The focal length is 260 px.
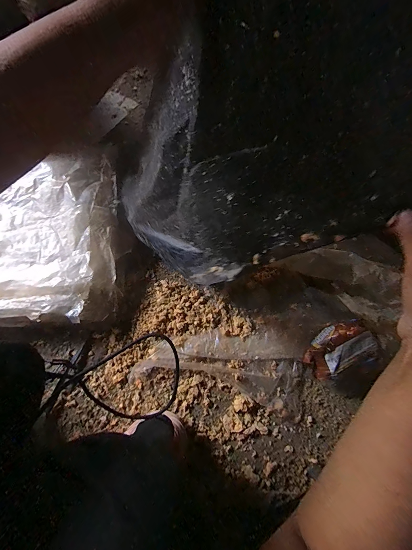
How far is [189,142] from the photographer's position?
0.975 feet

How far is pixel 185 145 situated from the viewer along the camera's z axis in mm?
305

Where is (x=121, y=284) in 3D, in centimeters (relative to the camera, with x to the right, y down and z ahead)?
(-18.7, 2.2, 58.2)

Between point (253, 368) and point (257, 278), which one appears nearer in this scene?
point (253, 368)

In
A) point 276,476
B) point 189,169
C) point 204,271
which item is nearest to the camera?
point 189,169

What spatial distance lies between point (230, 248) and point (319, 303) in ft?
1.07

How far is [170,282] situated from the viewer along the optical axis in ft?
1.97

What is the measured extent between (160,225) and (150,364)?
0.29 meters

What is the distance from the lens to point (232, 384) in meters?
0.55

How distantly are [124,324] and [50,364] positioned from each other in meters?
0.17

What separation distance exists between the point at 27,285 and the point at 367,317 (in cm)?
69.7

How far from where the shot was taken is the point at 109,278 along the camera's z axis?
0.56 m

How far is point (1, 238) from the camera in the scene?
1.834 feet

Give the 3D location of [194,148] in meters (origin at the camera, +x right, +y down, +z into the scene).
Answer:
(-0.013, -0.145, 0.300)

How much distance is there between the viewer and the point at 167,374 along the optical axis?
0.55 metres

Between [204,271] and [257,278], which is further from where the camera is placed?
[257,278]

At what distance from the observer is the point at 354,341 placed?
0.52m

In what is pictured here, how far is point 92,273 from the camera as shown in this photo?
1.755 feet

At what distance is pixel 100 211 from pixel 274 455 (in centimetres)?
61.5

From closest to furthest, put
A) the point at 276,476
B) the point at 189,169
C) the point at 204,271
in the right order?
the point at 189,169 → the point at 204,271 → the point at 276,476

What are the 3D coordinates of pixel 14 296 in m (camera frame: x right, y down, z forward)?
(-0.385, 0.043, 0.525)

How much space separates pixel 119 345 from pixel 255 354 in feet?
0.95

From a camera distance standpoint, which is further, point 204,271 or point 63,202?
point 63,202
